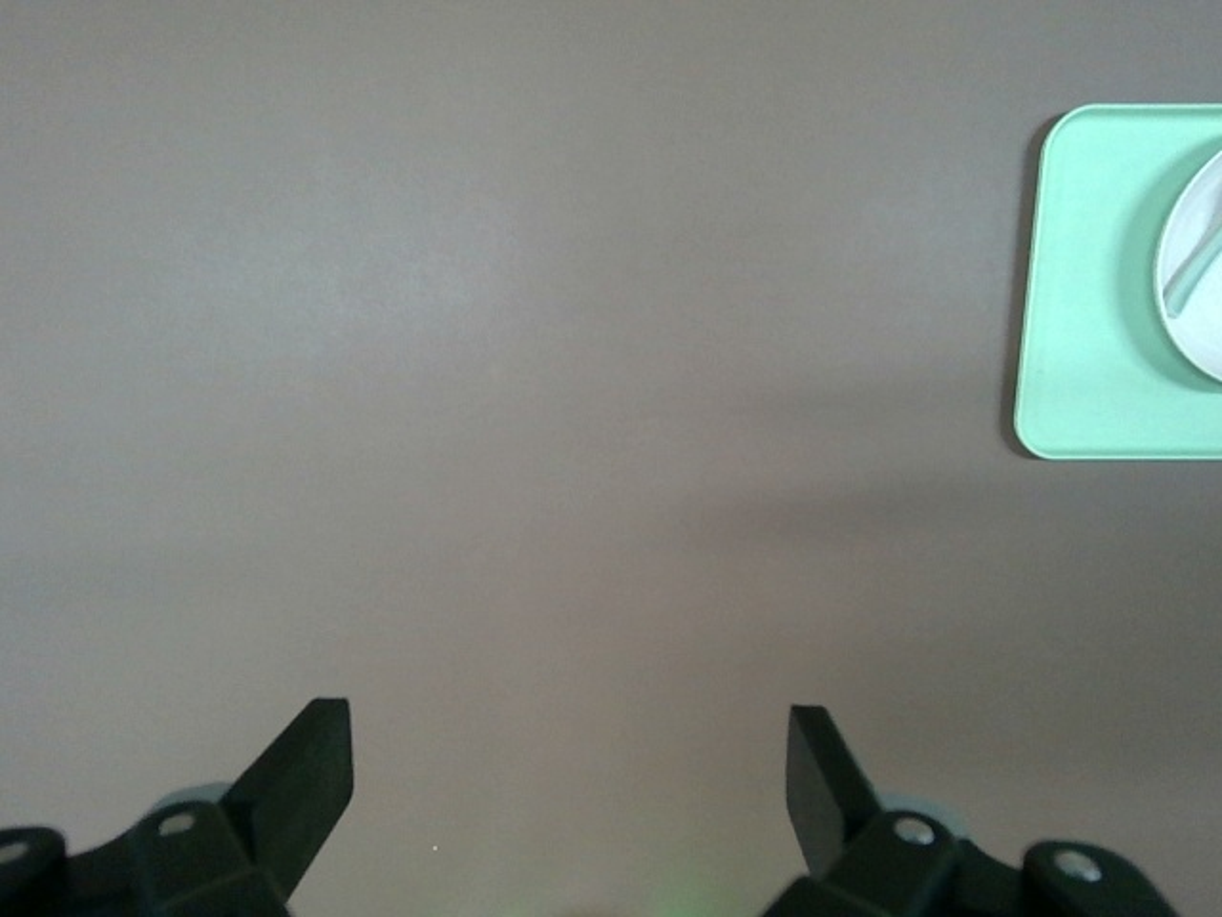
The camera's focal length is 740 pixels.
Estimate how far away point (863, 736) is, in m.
0.64
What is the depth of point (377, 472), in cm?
59.8
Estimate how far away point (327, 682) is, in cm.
63.1
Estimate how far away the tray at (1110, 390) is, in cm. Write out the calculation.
Actual size: about 26.8 cm
Edge pixels: (1117, 106), (1117, 457)
Size in pixels = 457 - 106 = 351 px
Distance from the camera = focal length * actual size / size in pixels = 740 * 26.8 / 351 = 56.5 cm
